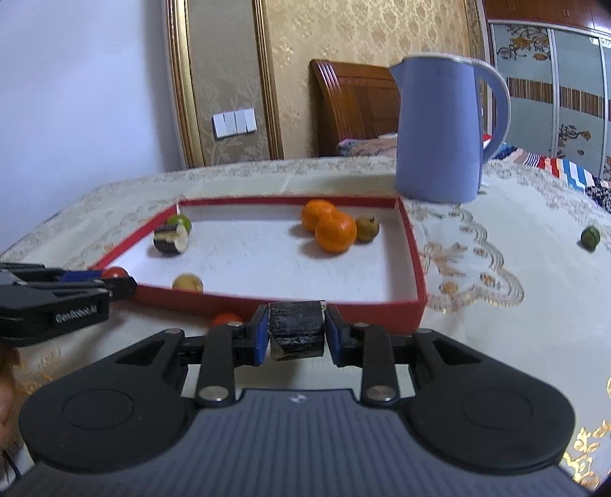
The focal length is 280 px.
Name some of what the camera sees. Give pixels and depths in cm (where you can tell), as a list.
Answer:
- green tomato (182,221): 34.7 cm
- yellowish fruit (187,284)
- lavender kettle (438,129): 36.3 cm
- red-rimmed white tray (414,244): 24.2 cm
- brownish fruit (367,228): 30.1 cm
- dark cut fruit chunk (296,330): 12.7 cm

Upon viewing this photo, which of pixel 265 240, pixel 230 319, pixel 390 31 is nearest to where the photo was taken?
pixel 230 319

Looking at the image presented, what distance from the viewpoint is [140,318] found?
23.1cm

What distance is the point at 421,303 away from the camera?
177 mm

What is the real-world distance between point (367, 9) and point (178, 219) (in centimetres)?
167.1

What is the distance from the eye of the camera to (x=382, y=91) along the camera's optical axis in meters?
1.351

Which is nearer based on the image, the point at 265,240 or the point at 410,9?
the point at 265,240

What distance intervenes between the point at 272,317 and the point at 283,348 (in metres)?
0.016

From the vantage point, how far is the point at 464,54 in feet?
6.071

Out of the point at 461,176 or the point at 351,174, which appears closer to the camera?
the point at 461,176

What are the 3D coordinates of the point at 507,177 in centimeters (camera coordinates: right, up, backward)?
(47.1, 14.5, -49.8)

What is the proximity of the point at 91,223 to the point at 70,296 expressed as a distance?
18.83 inches

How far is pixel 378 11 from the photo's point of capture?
1245 mm

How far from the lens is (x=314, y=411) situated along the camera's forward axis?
5.2cm

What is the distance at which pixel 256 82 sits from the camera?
102.3 centimetres

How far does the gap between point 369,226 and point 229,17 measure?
3.564 ft

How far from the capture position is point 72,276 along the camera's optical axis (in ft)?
0.578

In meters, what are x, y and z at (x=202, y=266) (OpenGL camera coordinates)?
(-0.104, -0.027, -0.305)
